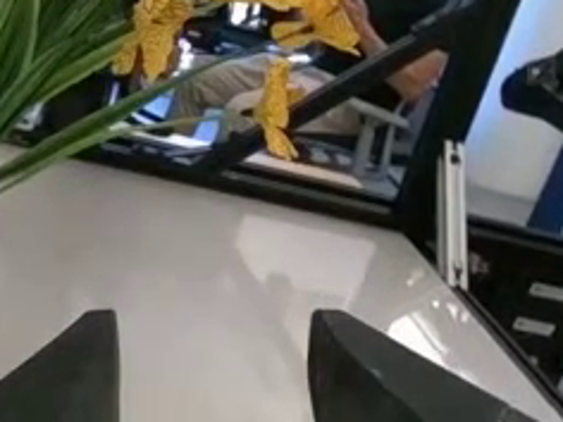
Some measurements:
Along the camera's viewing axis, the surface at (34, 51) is nine inches out.
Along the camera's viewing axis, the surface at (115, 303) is nineteen inches out.
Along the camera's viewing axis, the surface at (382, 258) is twenty-nine inches out.
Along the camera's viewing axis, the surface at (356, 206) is thirty-three inches out.
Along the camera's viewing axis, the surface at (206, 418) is sixteen inches out.
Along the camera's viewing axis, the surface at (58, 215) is twenty-four inches out.
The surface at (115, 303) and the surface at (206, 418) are five inches apart.
